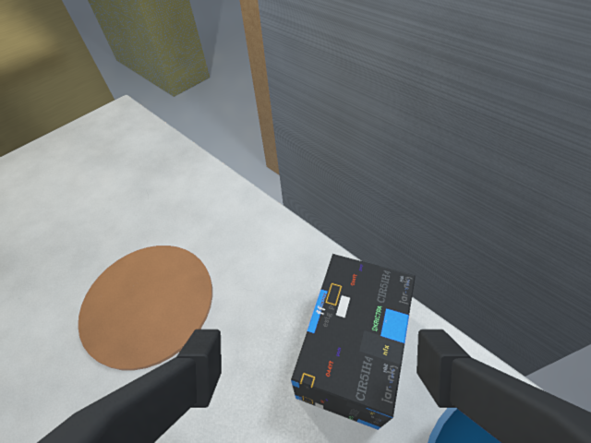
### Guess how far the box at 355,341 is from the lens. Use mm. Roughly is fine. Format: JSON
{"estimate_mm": 174}

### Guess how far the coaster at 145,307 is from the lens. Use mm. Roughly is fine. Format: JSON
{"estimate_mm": 241}

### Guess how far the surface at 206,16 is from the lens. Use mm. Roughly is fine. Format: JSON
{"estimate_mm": 2215}

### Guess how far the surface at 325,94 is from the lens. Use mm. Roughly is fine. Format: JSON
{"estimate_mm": 520}

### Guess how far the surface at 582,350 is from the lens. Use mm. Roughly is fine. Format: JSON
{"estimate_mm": 861}

